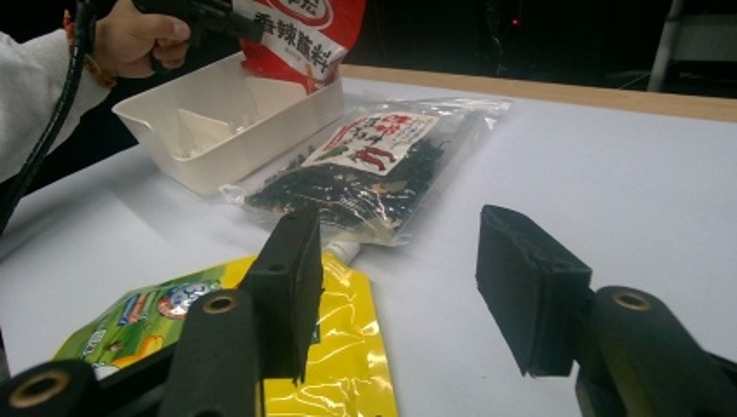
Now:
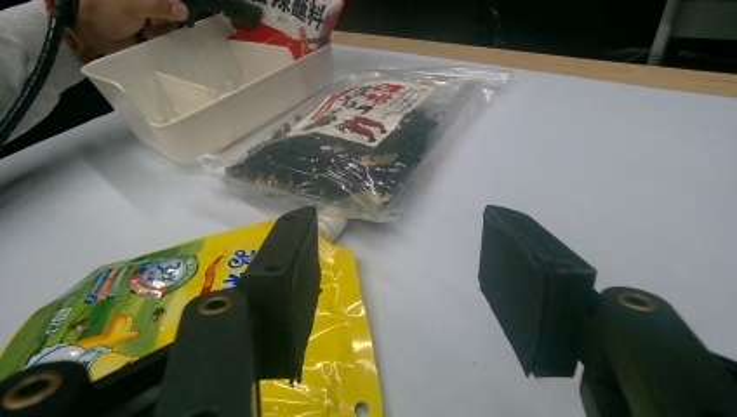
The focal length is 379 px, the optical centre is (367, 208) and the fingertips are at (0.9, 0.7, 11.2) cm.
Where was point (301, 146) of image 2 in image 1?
[316, 176]
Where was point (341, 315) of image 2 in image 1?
[357, 334]
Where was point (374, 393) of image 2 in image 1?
[390, 407]
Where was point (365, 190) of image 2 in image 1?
[377, 216]
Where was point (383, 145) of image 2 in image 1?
[392, 173]
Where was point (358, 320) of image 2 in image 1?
[373, 339]
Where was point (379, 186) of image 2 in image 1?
[390, 212]
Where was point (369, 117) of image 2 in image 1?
[378, 147]
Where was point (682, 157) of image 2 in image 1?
[679, 179]
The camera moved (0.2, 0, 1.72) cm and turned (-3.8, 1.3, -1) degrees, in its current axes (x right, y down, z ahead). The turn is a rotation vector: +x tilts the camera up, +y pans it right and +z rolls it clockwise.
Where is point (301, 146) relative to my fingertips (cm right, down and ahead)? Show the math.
Match in image 1: (316, 176)
Lens distortion: small
Without the rotation = (316, 176) rotated by (3.8, -1.3, 1) degrees = (308, 149)
Shift in x = 308 − 301 = 7 px, too small to triangulate
Depth by eye ≈ 30.2 cm
Right of the camera = (x − centre x) × depth / focal length = (301 − 367) × 30.2 / 379 = -5.3 cm
Down from the camera = (y − centre y) × depth / focal length = (146 − 208) × 30.2 / 379 = -4.9 cm
Offset = (right, down, depth) − fingertips = (-5.3, -4.9, 30.2) − (0.9, 0.7, 11.2) = (-6.2, -5.6, 19.0) cm
Between the fingers? no
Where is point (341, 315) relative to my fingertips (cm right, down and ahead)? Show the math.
Match in image 1: (357, 334)
Lens distortion: small
Without the rotation = (357, 334) rotated by (3.8, -1.3, 1) degrees = (347, 306)
Shift in y = 306 − 315 = -9 px, too small to triangulate
Depth by eye ≈ 20.7 cm
Right of the camera = (x − centre x) × depth / focal length = (341 − 367) × 20.7 / 379 = -1.4 cm
Down from the camera = (y − centre y) × depth / focal length = (315 − 208) × 20.7 / 379 = 5.8 cm
Offset = (right, down, depth) − fingertips = (-1.4, 5.8, 20.7) − (0.9, 0.7, 11.2) = (-2.3, 5.1, 9.5) cm
Between the fingers? no
